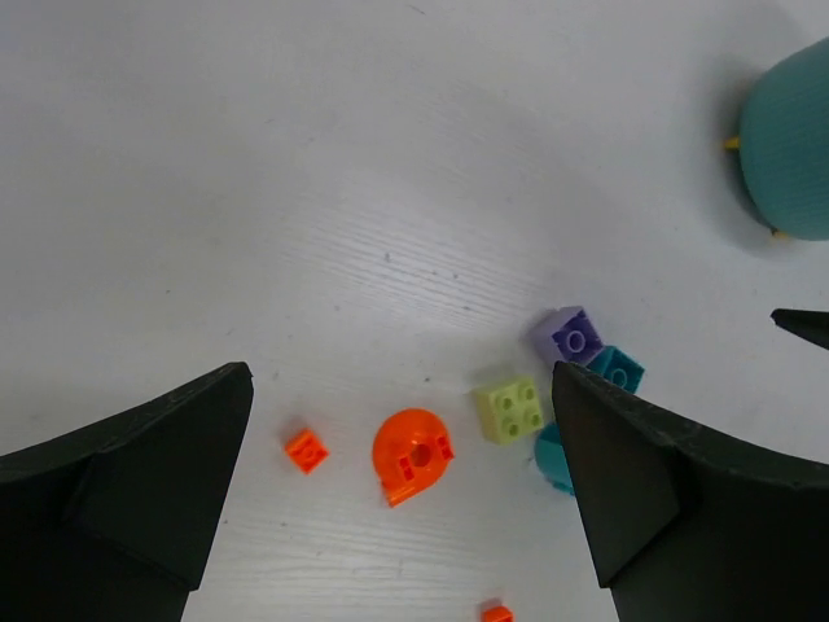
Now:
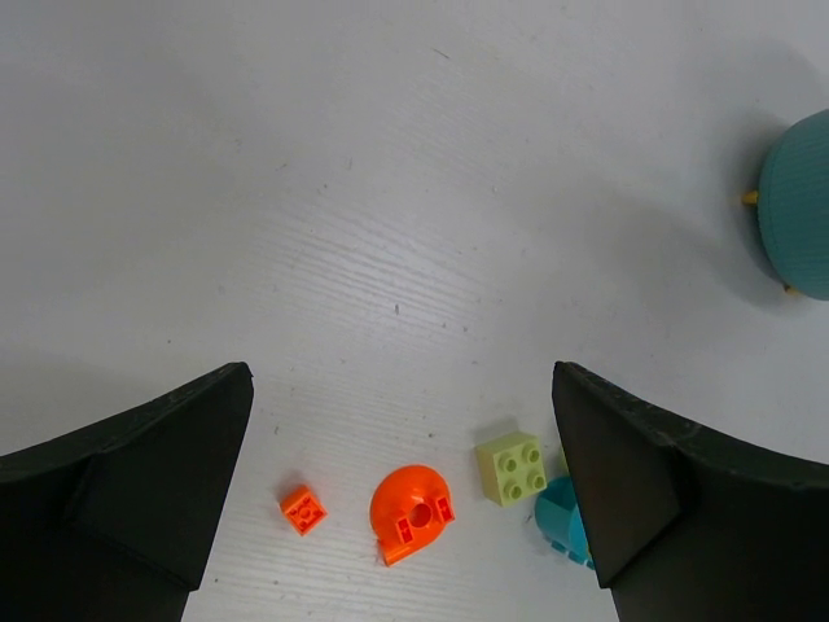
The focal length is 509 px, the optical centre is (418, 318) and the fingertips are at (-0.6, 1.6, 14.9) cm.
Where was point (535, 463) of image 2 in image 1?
[531, 401]
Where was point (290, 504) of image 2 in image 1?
[293, 445]
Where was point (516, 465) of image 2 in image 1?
[512, 404]
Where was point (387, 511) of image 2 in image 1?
[389, 452]
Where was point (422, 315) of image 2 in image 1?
[414, 268]
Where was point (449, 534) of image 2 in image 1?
[449, 472]
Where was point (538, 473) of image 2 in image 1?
[534, 411]
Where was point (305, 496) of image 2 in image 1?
[307, 437]
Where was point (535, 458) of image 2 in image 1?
[531, 396]
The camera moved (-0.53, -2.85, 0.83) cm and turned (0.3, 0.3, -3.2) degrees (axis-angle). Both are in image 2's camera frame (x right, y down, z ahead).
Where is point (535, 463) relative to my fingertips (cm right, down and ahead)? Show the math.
Match in image 1: (531, 401)
Lens distortion: small
Corrected for the turn = (531, 401) rotated by (-0.3, -0.3, 3.2) degrees = (523, 410)
Disparity in y = 410 - 463 = -53 px
Pixels from centre = 410 - 318 = 92 px
Depth = (focal length × move down - pixels from centre × move ahead) / disparity = (509 × (-2.85) - 92 × 0.83) / (-53) = (-1450.65 - 76.36) / (-53) = -1527.01 / (-53) = 28.8 cm
Right of the camera = (x - centre x) × depth / focal length = (535 - 418) × 28.8 / 509 = 6.6 cm
Down from the camera = (y - centre y) × depth / focal length = (463 - 318) × 28.8 / 509 = 8.2 cm
Offset = (right, down, depth) - fingertips = (6.6, 8.2, 28.8) - (-0.6, 1.6, 14.9) = (7.2, 6.6, 13.9) cm
Between the fingers? no
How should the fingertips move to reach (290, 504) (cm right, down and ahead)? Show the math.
Match in image 1: (293, 445)
Lens distortion: small
Corrected for the turn = (293, 445) rotated by (-0.3, -0.3, 3.2) degrees = (283, 441)
Disparity in y = 441 - 504 = -63 px
Pixels from centre = 441 - 318 = 123 px
Depth = (focal length × move down - pixels from centre × move ahead) / disparity = (509 × (-2.85) - 123 × 0.83) / (-63) = (-1450.65 - 102.09) / (-63) = -1552.74 / (-63) = 24.6 cm
Right of the camera = (x - centre x) × depth / focal length = (290 - 418) × 24.6 / 509 = -6.2 cm
Down from the camera = (y - centre y) × depth / focal length = (504 - 318) × 24.6 / 509 = 9.0 cm
Offset = (right, down, depth) - fingertips = (-6.2, 9.0, 24.6) - (-0.6, 1.6, 14.9) = (-5.6, 7.4, 9.7) cm
Between the fingers? no
